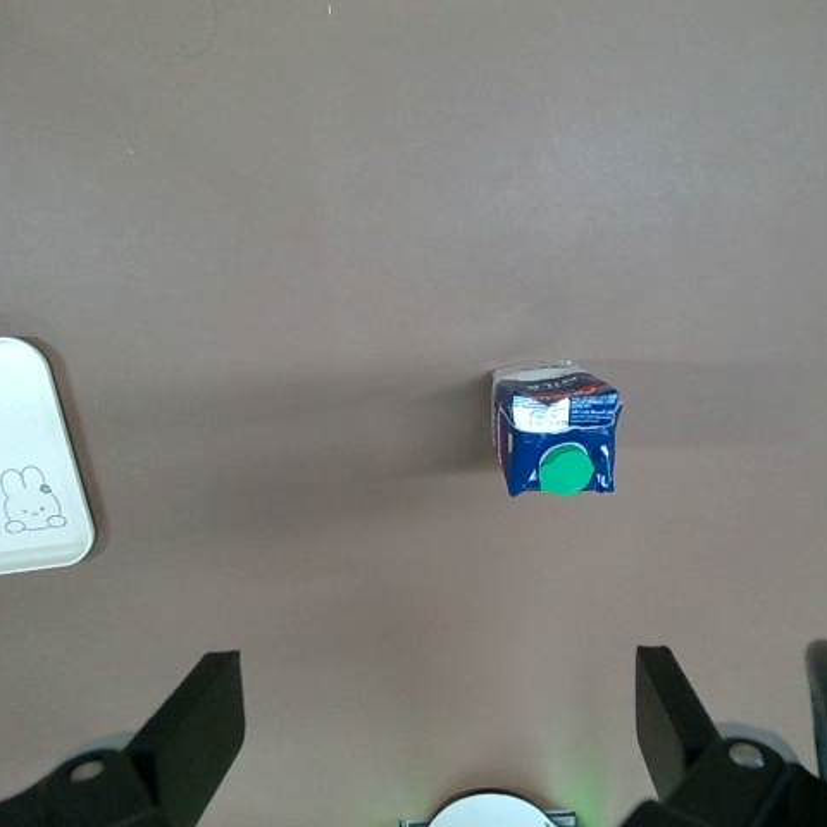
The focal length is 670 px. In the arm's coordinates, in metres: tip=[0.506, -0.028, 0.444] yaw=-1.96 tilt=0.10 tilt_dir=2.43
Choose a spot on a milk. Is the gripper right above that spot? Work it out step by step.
Milk: pixel (557, 436)
Spot straight below the gripper: (481, 378)
Gap right in the picture ~ 0.050 m
Gap up in the picture ~ -0.002 m
Picture right, in the arm's axes = (cos(yaw), sin(yaw)) = (cos(-1.96), sin(-1.96)) = (-0.379, -0.925)
Picture up, in the arm's axes = (-sin(yaw), cos(yaw)) = (0.925, -0.379)
Move = gap right * picture right + gap up * picture up = 0.050 * (-0.379, -0.925) + (-0.002) * (0.925, -0.379) = (-0.021, -0.045) m
New position = tip + move = (0.506, -0.028) + (-0.021, -0.045) = (0.485, -0.073) m
Distance to move = sqrt((-0.021)**2 + (-0.045)**2) = 0.050 m
Lined up (within 0.02 m)? 0.050 >= 0.02, so no
